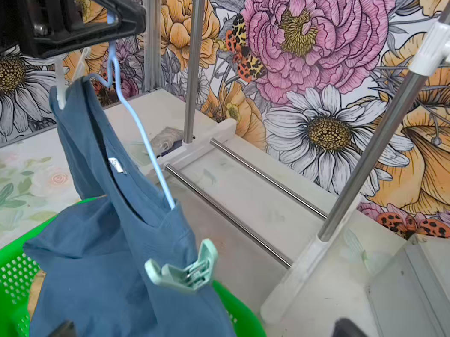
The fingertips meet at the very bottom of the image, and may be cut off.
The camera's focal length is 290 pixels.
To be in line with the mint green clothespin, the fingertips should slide 0.01 m left.
